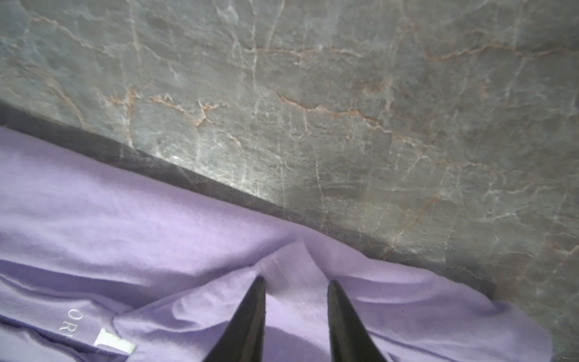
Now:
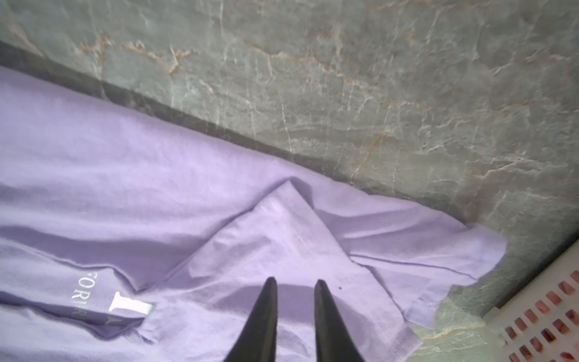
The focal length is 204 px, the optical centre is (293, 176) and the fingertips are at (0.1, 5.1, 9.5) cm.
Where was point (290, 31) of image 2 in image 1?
[332, 84]
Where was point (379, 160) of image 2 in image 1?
[429, 225]
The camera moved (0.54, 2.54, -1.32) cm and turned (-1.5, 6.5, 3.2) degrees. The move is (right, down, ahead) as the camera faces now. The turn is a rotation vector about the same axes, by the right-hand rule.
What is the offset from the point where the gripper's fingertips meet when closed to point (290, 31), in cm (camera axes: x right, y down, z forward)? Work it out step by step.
Same point in image 1: (332, 84)
Lens distortion: small
Without the rotation = (332, 84) rotated by (1.5, -6.5, -3.2) degrees = (303, 77)
Disparity in y = 77 - 31 = 46 px
Pixels from centre = 77 - 176 = -99 px
Depth = (focal length * move down - pixels from centre * move ahead) / disparity = (204 * 2.54 - (-99) * (-1.32)) / 46 = (518.16 - 130.68) / 46 = 387.48 / 46 = 8.4 cm
Right of the camera ~ -0.1 cm
Down from the camera ~ -5.6 cm
From the fingertips = (right, down, depth) - fingertips = (-0.1, -5.6, 8.4) - (0.1, 5.1, 9.5) = (-0.2, -10.7, -1.1) cm
Would the fingertips close on that exact spot? no
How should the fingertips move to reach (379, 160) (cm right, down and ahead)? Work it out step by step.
Same point in image 1: (429, 225)
Lens distortion: small
Without the rotation = (429, 225) rotated by (1.5, -6.5, -3.2) degrees = (399, 210)
Disparity in y = 210 - 160 = 50 px
Pixels from centre = 210 - 176 = 34 px
Depth = (focal length * move down - pixels from centre * move ahead) / disparity = (204 * 2.54 - 34 * (-1.32)) / 50 = (518.16 - (-44.88)) / 50 = 563.04 / 50 = 11.3 cm
Right of the camera = (x - centre x) * depth / focal length = (379 - 293) * 11.3 / 204 = 4.8 cm
Down from the camera = (y - centre y) * depth / focal length = (160 - 176) * 11.3 / 204 = -0.9 cm
From the fingertips = (right, down, depth) - fingertips = (4.8, -0.9, 11.3) - (0.1, 5.1, 9.5) = (4.7, -6.0, 1.8) cm
Would the fingertips close on that exact spot? no
